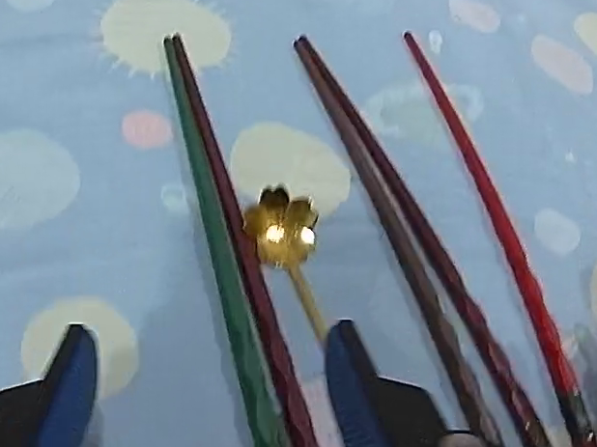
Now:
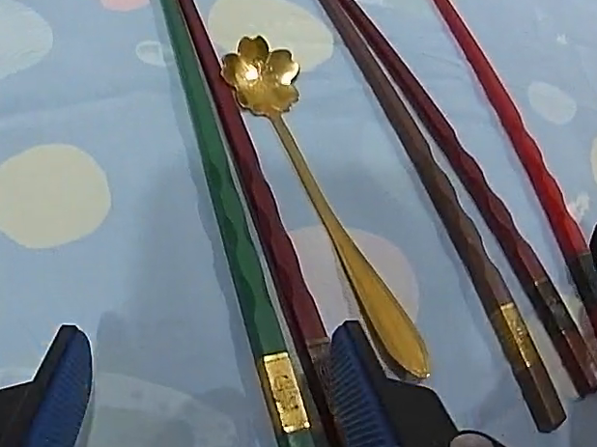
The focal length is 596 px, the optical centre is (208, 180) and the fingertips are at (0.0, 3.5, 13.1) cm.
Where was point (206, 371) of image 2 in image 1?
out of view
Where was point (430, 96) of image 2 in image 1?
[439, 236]
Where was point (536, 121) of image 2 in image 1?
[540, 253]
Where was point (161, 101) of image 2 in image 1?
[185, 253]
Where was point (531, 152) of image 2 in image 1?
[533, 288]
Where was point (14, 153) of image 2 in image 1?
[45, 306]
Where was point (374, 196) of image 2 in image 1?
[383, 349]
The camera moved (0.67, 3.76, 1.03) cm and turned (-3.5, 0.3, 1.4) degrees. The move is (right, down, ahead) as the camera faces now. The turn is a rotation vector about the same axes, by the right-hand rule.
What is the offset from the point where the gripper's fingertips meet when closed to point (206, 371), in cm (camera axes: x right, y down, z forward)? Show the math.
Same point in image 1: out of view, so can't triangulate
Estimated depth ≈ 14.1 cm
Right of the camera ≈ 0.0 cm
Down from the camera ≈ 4.7 cm
From the fingertips = (right, down, depth) - fingertips = (0.0, 4.7, 14.1) - (0.0, 3.5, 13.1) = (0.0, 1.2, 1.0) cm
Would closing now pinch that exact spot? maybe
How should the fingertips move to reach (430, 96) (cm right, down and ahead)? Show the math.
Same point in image 1: (439, 236)
Lens distortion: too large to triangulate
Estimated depth ≈ 21.0 cm
Right of the camera ≈ 8.3 cm
Down from the camera ≈ -3.1 cm
From the fingertips = (right, down, depth) - fingertips = (8.3, -3.1, 21.0) - (0.0, 3.5, 13.1) = (8.3, -6.6, 7.9) cm
Would closing now pinch that exact spot? no
